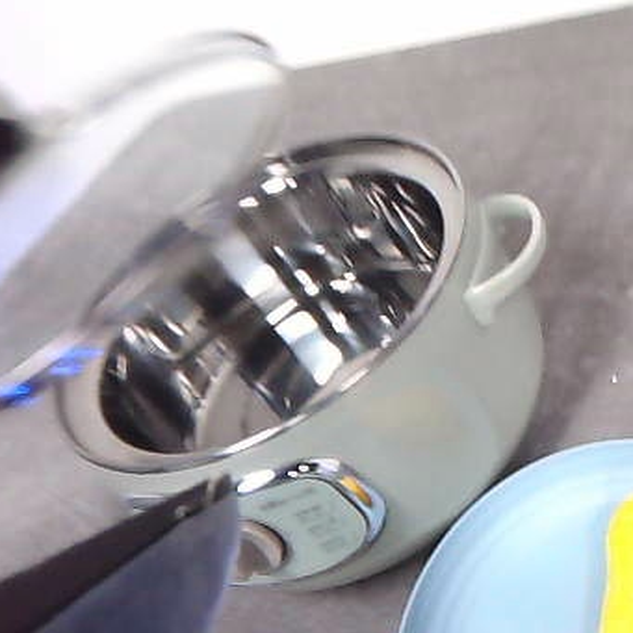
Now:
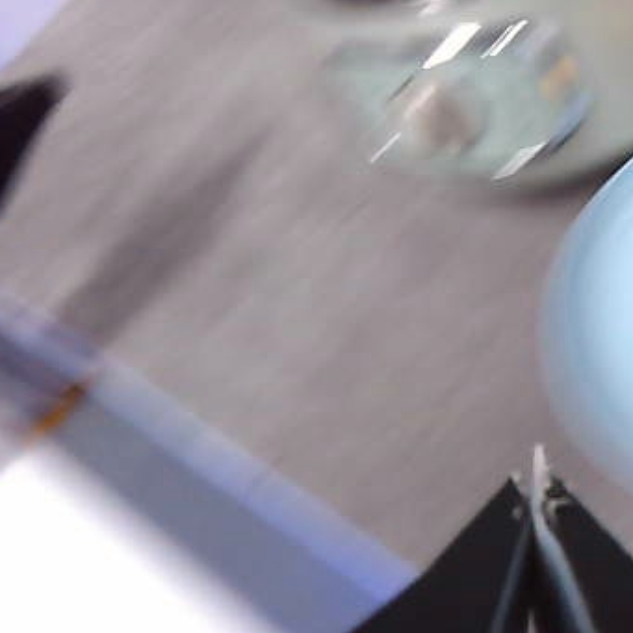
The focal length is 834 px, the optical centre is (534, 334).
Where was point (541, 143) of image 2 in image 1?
[346, 556]
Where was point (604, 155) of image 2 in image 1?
[411, 548]
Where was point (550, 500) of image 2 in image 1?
on the gripper
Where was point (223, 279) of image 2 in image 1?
out of view
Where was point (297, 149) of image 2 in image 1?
hidden
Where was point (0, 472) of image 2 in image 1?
out of view
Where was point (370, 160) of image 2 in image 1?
hidden
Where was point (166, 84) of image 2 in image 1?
out of view
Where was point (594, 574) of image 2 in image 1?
on the gripper
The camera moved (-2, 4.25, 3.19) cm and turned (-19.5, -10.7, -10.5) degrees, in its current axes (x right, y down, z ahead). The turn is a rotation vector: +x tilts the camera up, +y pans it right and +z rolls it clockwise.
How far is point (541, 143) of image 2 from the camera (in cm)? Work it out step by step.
Match in image 1: (346, 556)
Lens distortion: small
With the camera's turn undone = (346, 556) rotated by (19.5, 10.7, 10.5) degrees = (498, 244)
Disparity in y = 244 - 143 = 101 px
Pixels from centre = 244 - 334 = -90 px
Depth = (focal length * move down - pixels from centre * move ahead) / disparity = (834 * 4.25 - (-90) * 3.19) / 101 = (3544.5 - (-287.1)) / 101 = 3831.6 / 101 = 37.9 cm
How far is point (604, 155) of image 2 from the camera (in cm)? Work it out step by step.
Match in image 1: (411, 548)
Lens distortion: small
With the camera's turn undone = (411, 548) rotated by (19.5, 10.7, 10.5) degrees = (559, 249)
Disparity in y = 249 - 155 = 94 px
Pixels from centre = 249 - 334 = -85 px
Depth = (focal length * move down - pixels from centre * move ahead) / disparity = (834 * 4.25 - (-85) * 3.19) / 94 = (3544.5 - (-271.15)) / 94 = 3815.65 / 94 = 40.6 cm
